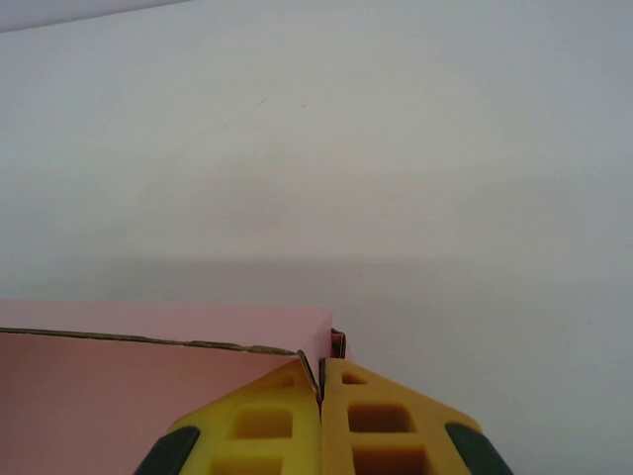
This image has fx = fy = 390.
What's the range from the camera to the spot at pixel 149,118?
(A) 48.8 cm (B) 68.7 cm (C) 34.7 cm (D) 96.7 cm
(C) 34.7 cm
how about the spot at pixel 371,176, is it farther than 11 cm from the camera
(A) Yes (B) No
(A) Yes
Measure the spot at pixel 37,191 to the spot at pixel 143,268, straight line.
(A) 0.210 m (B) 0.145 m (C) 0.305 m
(B) 0.145 m
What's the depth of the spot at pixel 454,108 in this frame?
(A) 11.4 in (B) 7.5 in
(A) 11.4 in
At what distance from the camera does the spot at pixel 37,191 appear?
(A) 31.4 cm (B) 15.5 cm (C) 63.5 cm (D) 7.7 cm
(A) 31.4 cm
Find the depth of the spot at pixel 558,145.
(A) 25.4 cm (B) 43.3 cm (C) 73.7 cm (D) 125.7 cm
(A) 25.4 cm
